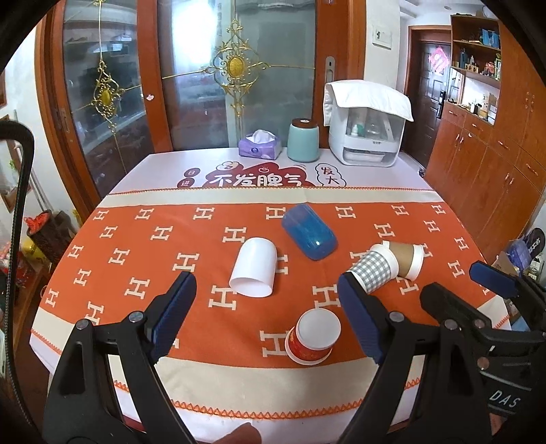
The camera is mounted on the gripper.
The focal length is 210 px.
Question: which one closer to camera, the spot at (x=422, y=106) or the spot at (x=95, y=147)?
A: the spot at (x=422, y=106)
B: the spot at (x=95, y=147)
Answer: B

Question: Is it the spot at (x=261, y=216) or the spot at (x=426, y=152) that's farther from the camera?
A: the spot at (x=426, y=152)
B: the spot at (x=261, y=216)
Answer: A

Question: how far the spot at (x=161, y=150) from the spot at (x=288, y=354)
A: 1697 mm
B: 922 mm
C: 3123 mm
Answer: B

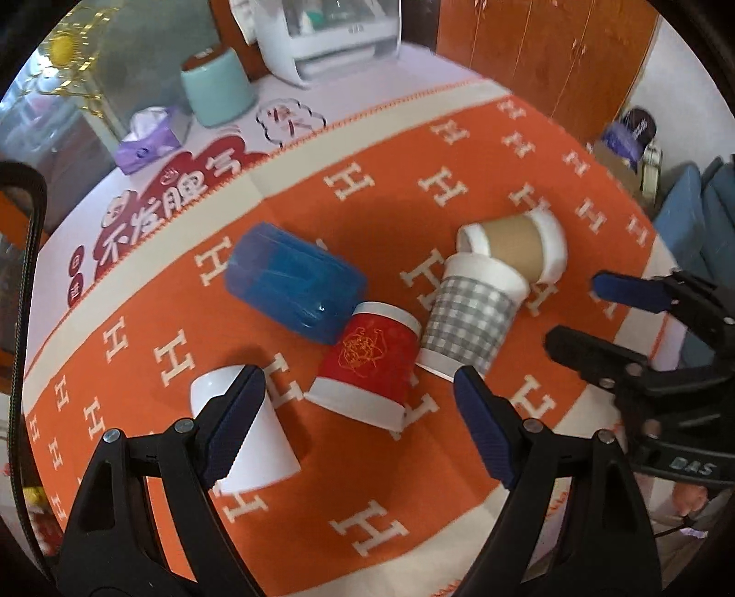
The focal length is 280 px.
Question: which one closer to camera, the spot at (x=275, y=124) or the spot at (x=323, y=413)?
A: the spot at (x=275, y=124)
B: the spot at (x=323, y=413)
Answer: B

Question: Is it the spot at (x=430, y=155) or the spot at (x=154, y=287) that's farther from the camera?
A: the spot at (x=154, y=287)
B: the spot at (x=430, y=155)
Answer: B

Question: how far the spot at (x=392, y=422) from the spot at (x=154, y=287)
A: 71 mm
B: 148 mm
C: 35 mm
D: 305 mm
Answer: D

